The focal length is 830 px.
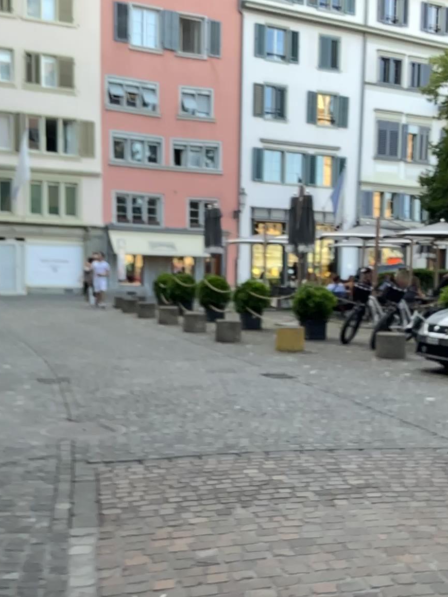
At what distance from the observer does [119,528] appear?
162 inches

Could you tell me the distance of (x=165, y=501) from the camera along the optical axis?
4607 millimetres

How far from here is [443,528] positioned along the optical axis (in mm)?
3988

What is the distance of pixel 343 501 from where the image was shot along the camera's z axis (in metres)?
4.52

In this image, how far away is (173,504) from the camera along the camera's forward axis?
4524 millimetres
